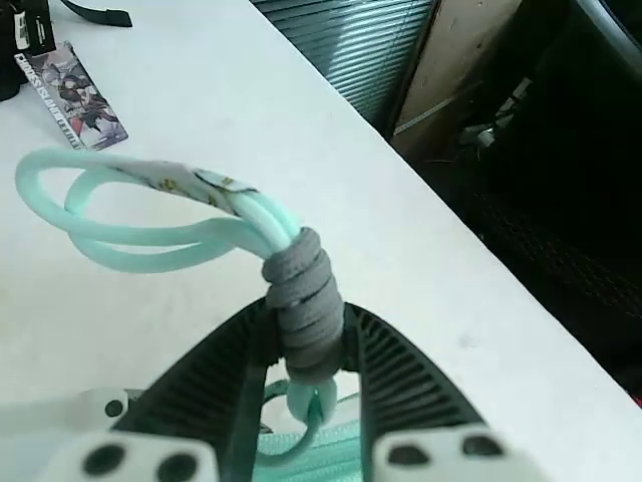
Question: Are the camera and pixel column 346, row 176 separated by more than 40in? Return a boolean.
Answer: False

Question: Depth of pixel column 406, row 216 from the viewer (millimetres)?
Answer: 495mm

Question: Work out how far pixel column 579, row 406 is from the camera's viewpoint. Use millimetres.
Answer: 428mm

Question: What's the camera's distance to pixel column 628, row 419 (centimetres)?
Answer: 43.4cm

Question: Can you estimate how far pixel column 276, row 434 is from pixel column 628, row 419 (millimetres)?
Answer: 345mm

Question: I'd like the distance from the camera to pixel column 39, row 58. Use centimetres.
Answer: 41.5cm

